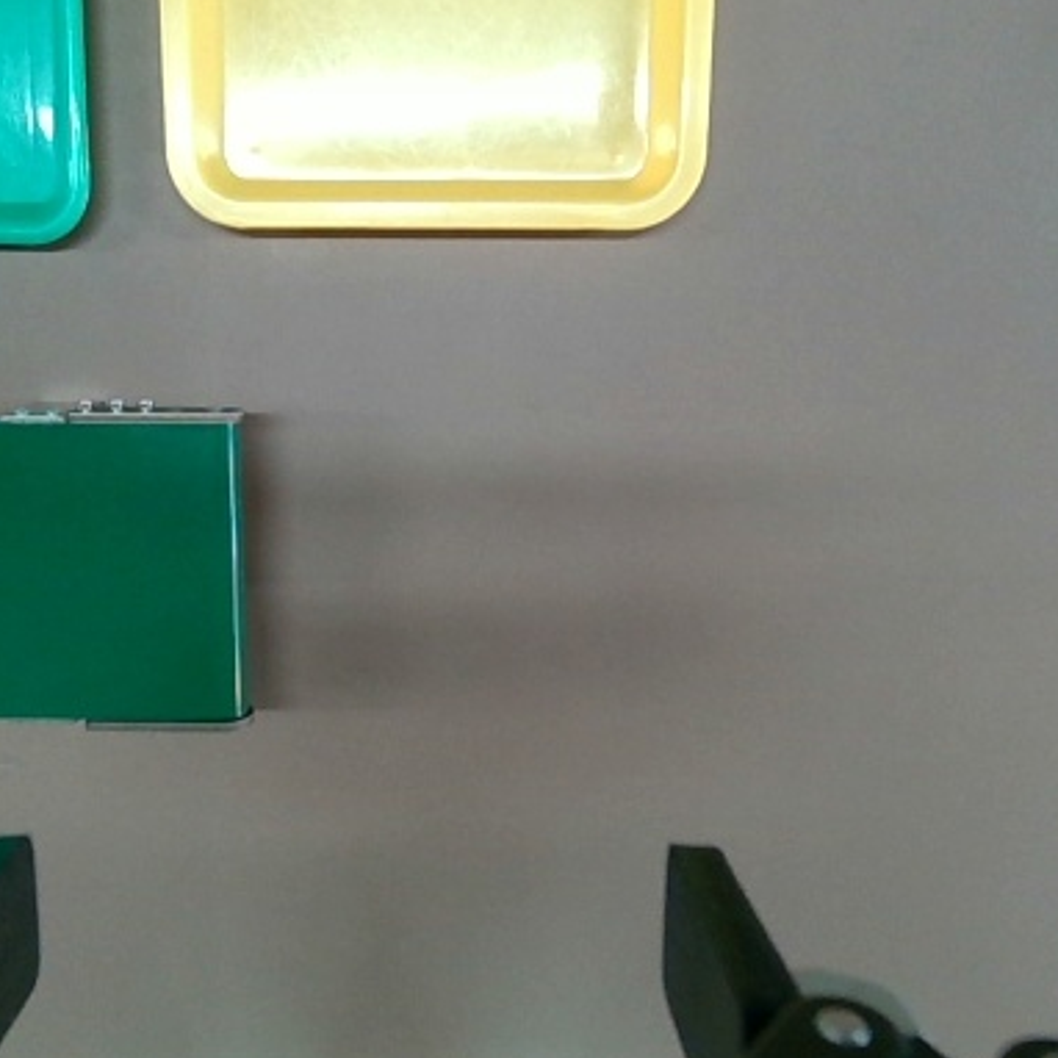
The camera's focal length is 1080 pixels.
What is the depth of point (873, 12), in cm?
53.4
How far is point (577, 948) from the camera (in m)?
0.637
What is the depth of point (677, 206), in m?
0.530
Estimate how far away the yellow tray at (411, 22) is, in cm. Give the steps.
Physical span: about 26.6 cm
Endpoints: (162, 22), (713, 22)
Span in the image = 713 - 162 = 551 px
Depth = focal length * physical span / span in the image = 1080 * 26.6 / 551 = 52.1 cm
